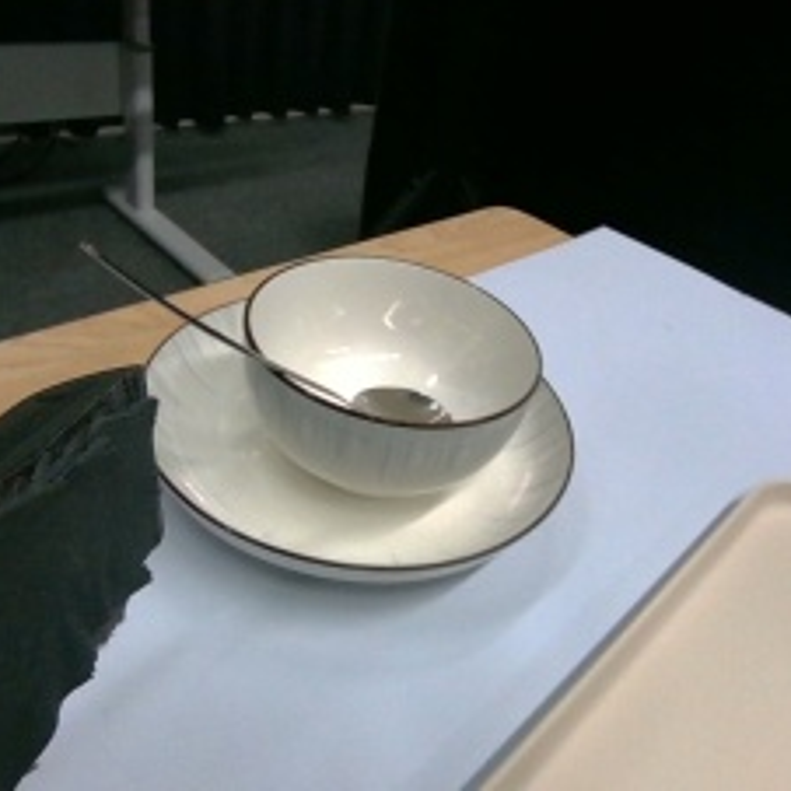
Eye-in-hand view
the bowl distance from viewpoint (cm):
33
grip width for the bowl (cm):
11
